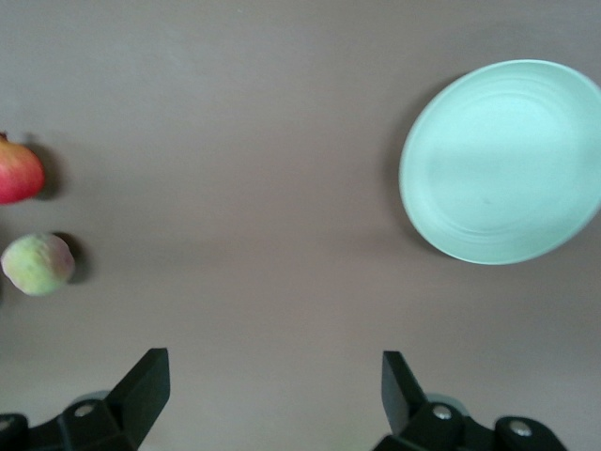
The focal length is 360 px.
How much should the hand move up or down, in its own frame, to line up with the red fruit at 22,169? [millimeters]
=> The gripper should go 97mm up.
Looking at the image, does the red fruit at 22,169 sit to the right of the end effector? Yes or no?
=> No.
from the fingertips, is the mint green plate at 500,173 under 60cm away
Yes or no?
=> Yes.
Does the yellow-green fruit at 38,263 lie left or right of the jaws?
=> Left, no doubt.
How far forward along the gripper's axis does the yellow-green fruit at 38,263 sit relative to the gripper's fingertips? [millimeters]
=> I'd say 297mm.
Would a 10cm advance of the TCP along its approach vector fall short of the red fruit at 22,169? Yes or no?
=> Yes.
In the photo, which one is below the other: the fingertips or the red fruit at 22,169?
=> The fingertips appear below the red fruit at 22,169 in the photo.
